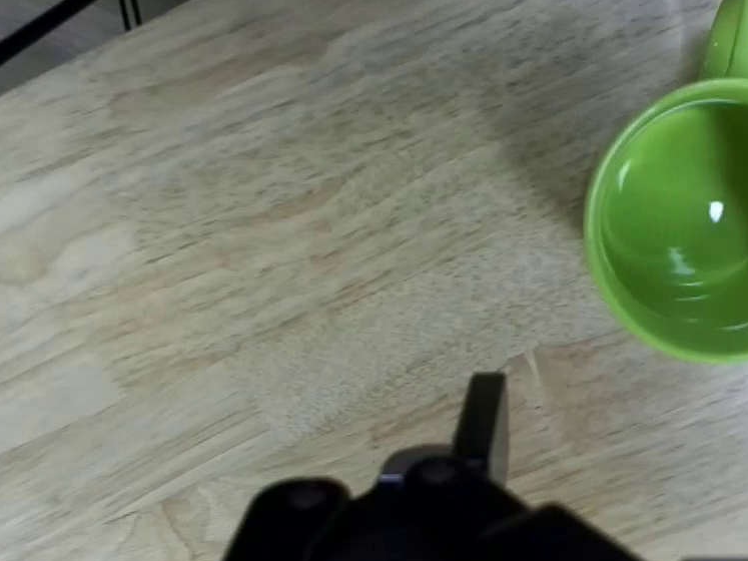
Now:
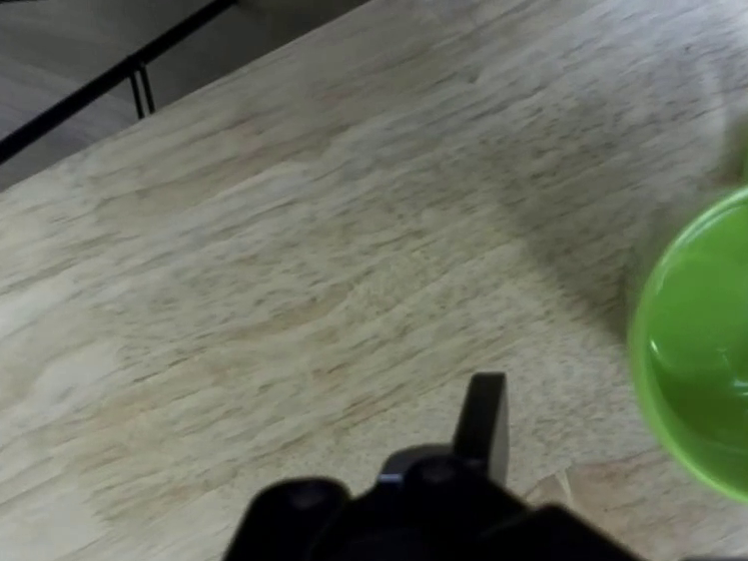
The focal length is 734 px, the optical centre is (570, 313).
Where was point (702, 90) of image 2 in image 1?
[665, 8]
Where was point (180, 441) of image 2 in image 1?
[190, 317]
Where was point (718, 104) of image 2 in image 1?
[678, 22]
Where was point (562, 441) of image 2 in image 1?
[530, 324]
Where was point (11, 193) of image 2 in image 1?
[30, 85]
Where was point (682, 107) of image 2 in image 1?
[646, 24]
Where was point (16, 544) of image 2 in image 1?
[42, 407]
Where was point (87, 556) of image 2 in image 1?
[107, 419]
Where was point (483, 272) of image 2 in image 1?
[463, 171]
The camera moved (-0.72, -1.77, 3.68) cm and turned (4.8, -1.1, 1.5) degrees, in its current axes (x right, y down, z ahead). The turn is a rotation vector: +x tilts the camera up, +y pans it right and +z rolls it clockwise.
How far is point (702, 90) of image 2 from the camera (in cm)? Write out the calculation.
Match in image 1: (665, 8)
Lens distortion: small
Without the rotation = (665, 8) rotated by (-4.8, 1.1, -1.5) degrees = (669, 75)
Shift in x = 669 − 702 = -33 px
Pixels from centre = 669 − 570 = 99 px
Depth = (focal length × move right − pixels from centre × move ahead) ÷ shift = (734 × (-0.72) − 99 × 3.68) ÷ (-33) = (-528.48 − 364.32) ÷ (-33) = -892.8 ÷ (-33) = 27.1 cm
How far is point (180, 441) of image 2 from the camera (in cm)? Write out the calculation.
Match in image 1: (190, 317)
Lens distortion: small
Without the rotation = (190, 317) rotated by (-4.8, 1.1, -1.5) degrees = (207, 388)
Shift in y = 388 − 441 = -53 px
Pixels from centre = 388 − 313 = 75 px
Depth = (focal length × move down − pixels from centre × move ahead) ÷ shift = (734 × (-1.77) − 75 × 3.68) ÷ (-53) = (-1299.18 − 276) ÷ (-53) = -1575.18 ÷ (-53) = 29.7 cm
